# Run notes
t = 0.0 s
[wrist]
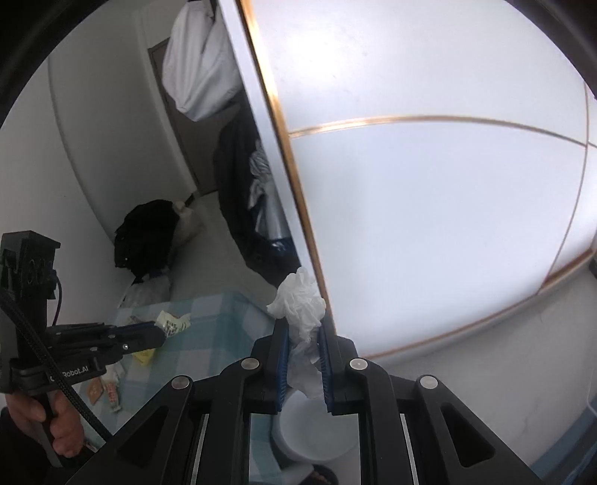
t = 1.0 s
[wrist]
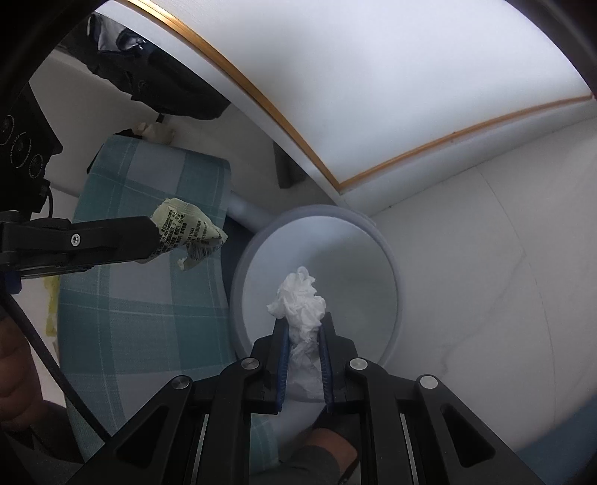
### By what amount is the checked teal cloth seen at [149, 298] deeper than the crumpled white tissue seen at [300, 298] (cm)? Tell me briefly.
Something like 6.9 centimetres.

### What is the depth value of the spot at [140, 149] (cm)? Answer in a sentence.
It's roughly 21.6 centimetres from the lens.

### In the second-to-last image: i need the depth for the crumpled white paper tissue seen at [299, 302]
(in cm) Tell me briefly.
Maybe 12.1 centimetres.

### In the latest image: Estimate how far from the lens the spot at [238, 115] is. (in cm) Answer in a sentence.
The depth is 82.2 centimetres.

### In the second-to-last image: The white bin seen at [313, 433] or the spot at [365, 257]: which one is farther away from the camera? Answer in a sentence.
The white bin seen at [313, 433] is more distant.

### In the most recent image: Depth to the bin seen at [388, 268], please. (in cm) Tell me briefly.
Looks like 19.3 centimetres.

